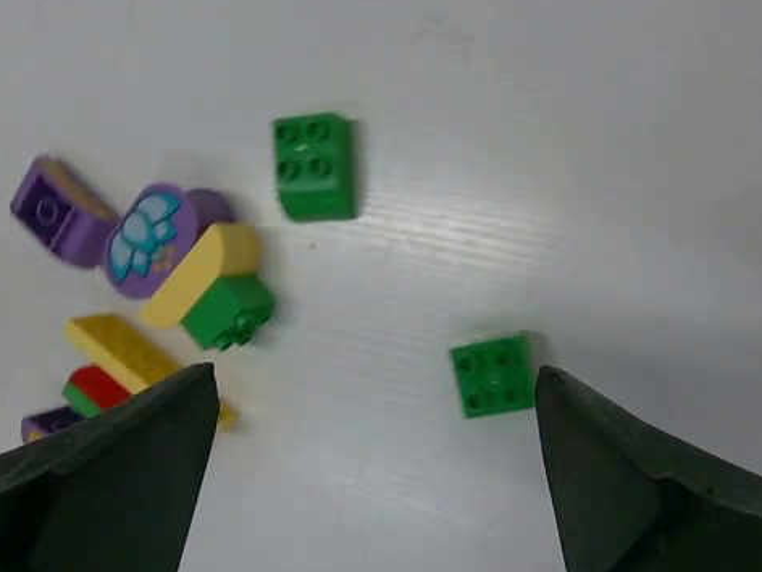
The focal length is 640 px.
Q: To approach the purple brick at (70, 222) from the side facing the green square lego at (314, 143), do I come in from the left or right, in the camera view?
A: right
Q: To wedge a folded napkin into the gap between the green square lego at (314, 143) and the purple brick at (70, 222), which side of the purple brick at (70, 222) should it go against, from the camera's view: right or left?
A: right
